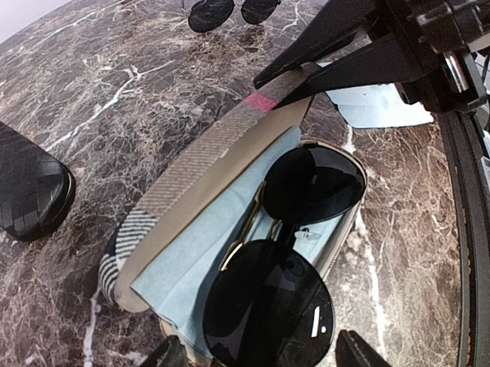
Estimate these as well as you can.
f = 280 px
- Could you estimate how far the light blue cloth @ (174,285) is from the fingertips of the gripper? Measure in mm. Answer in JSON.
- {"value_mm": 47}
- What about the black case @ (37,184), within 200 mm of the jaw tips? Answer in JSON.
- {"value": true}
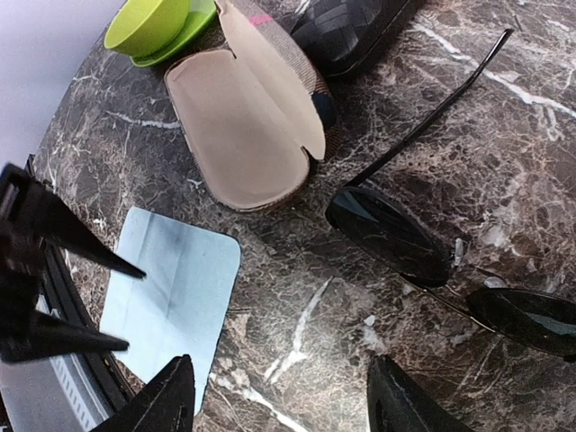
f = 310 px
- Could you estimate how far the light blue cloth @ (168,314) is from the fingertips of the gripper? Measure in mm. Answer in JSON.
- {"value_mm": 144}
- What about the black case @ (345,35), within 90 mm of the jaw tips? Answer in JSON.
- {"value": false}
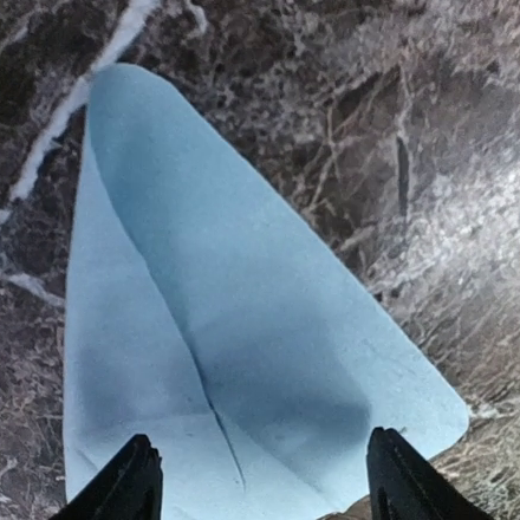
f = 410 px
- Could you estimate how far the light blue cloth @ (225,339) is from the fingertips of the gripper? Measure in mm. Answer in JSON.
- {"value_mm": 31}
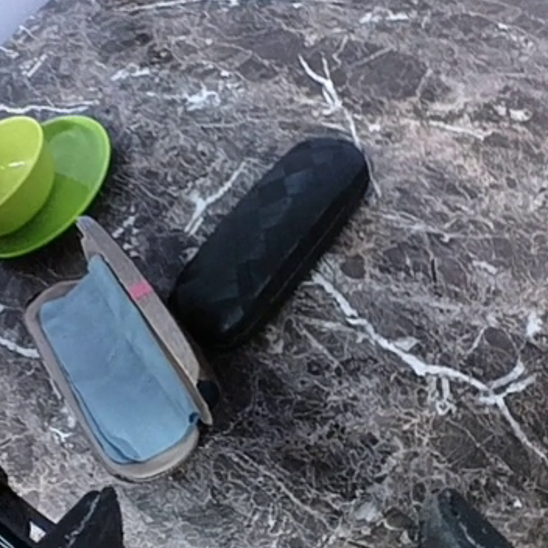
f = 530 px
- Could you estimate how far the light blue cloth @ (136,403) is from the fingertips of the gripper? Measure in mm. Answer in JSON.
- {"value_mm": 224}
